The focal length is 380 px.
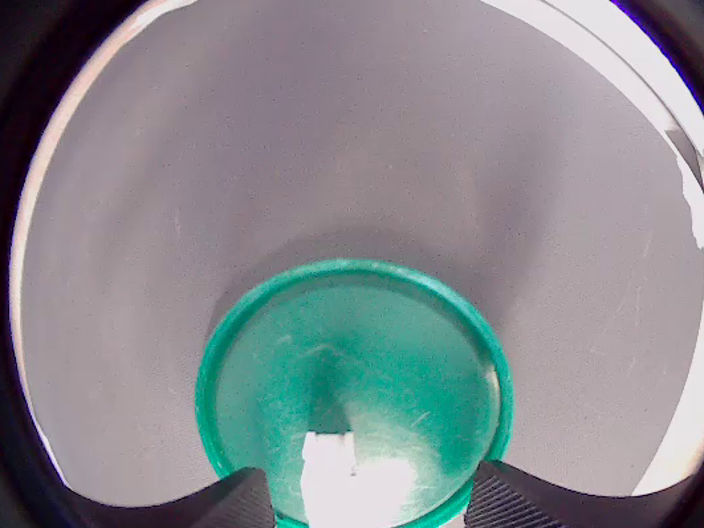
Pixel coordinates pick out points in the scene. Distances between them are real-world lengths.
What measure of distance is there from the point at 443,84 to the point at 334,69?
34 mm

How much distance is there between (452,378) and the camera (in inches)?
3.51

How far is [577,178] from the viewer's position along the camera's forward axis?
98 millimetres

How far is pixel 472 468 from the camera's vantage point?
8.6 cm

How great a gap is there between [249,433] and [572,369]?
96 millimetres

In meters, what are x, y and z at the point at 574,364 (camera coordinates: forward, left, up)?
(0.092, -0.067, -0.030)

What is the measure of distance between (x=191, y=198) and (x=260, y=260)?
0.030 meters

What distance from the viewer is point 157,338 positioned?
0.093m

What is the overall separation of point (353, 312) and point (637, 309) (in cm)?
10.1

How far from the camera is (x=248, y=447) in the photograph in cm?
8.7

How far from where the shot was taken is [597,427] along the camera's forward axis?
9.0cm

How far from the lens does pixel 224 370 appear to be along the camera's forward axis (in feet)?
0.293

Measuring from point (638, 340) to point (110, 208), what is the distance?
196 millimetres

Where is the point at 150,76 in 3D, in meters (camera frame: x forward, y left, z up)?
(0.103, 0.092, 0.085)

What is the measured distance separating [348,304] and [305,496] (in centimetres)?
5.7

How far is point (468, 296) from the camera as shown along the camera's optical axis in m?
0.094

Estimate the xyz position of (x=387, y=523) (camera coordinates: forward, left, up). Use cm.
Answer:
(8.4, -0.9, -7.6)

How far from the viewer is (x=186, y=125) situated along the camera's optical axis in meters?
0.099
